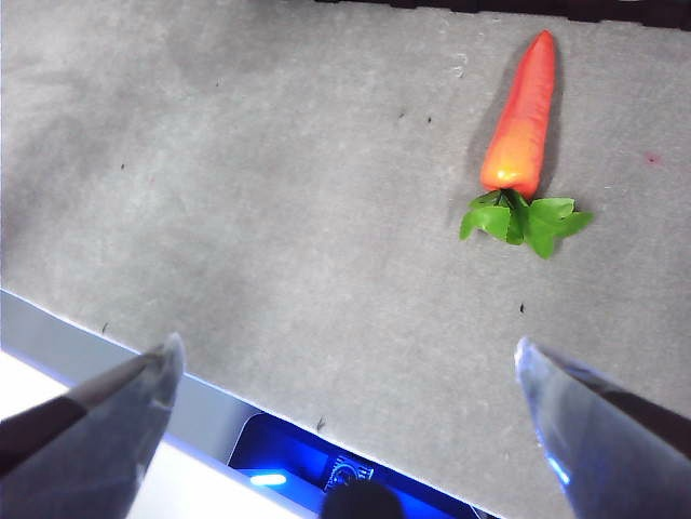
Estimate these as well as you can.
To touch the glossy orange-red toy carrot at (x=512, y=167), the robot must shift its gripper 4 inches to the right, 0 inches up and 8 inches forward.
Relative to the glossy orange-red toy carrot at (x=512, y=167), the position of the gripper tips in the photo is lower.
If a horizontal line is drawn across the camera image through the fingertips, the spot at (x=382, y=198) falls above it.
